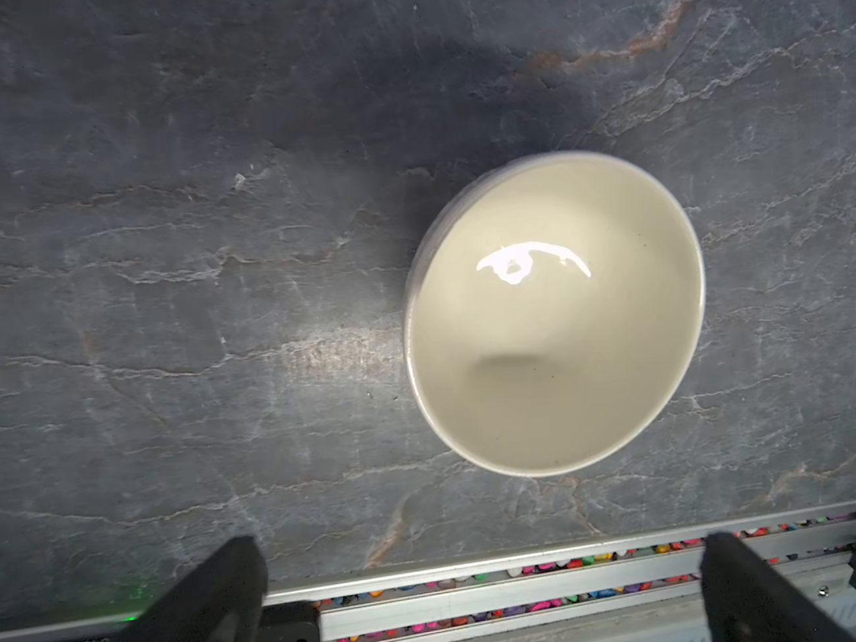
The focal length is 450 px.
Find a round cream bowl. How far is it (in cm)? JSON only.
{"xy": [551, 318], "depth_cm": 22.6}
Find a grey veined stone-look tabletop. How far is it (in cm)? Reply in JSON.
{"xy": [106, 195], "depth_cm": 16.8}
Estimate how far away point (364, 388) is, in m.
0.216
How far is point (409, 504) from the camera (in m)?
0.243
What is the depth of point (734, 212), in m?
0.234
